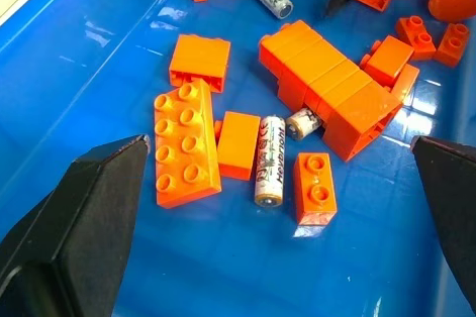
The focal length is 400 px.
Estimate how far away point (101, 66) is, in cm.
21.8
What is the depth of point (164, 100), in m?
0.197
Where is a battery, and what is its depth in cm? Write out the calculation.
Location: (270, 168)
Opposite edges: (268, 206), (271, 116)
Size in the image = sqrt((271 - 268)^2 + (206 - 116)^2) = 90 px
True size: about 4.4 cm
Distance from the camera = focal length * true size / size in the image = 400 * 4.4 / 90 = 19.6 cm
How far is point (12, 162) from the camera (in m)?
0.174
